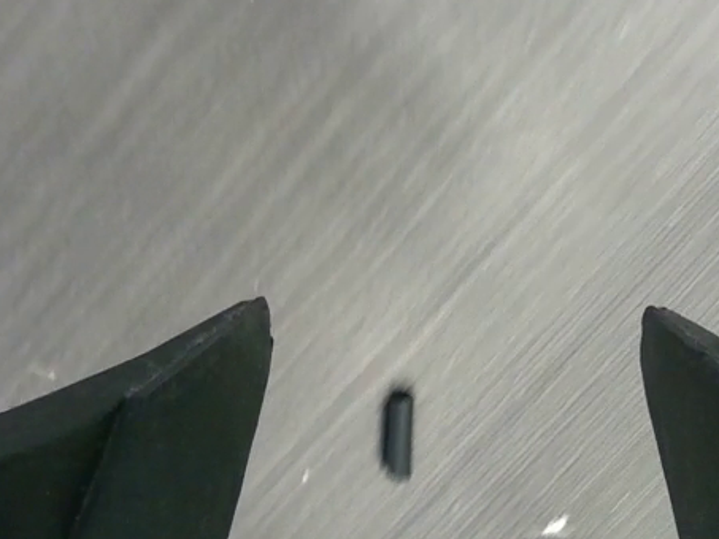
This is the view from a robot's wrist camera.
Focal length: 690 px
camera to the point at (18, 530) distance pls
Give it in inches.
~2.8 in
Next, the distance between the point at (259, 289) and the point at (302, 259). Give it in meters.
~0.022 m
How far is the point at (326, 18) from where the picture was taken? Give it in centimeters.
~25.9 cm
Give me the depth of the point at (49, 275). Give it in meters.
~0.293 m
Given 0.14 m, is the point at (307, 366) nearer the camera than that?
No
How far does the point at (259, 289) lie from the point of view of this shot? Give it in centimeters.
~29.5 cm
